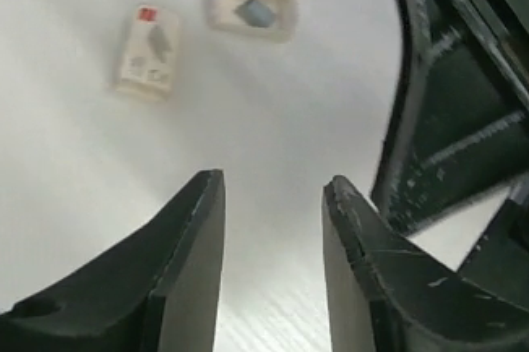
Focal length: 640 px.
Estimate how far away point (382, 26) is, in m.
0.465
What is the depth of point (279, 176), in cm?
38.7
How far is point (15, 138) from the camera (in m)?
0.339
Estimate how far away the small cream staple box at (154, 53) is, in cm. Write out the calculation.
Real size: about 3.1 cm
Edges: (125, 46), (177, 59)
Size in the image = sqrt((177 - 125)^2 + (59 - 46)^2) = 54 px
Distance from the camera = focal length * real size / size in the image = 640 * 3.1 / 54 = 36.7 cm
